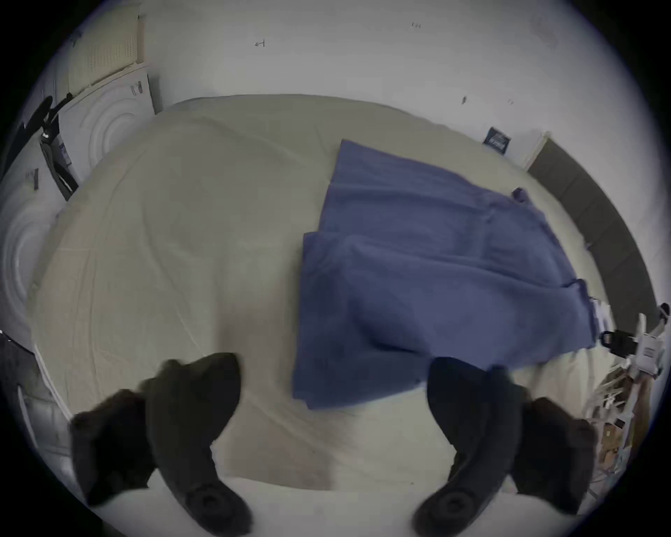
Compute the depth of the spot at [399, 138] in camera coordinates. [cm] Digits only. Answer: 40.6
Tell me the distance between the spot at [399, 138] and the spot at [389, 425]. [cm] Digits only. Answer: 54.1
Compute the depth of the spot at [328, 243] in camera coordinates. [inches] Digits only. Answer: 7.3
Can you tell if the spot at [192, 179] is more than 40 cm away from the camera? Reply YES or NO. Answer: NO
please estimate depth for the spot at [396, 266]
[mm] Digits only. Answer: 184
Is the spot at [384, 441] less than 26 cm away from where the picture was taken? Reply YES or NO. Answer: YES
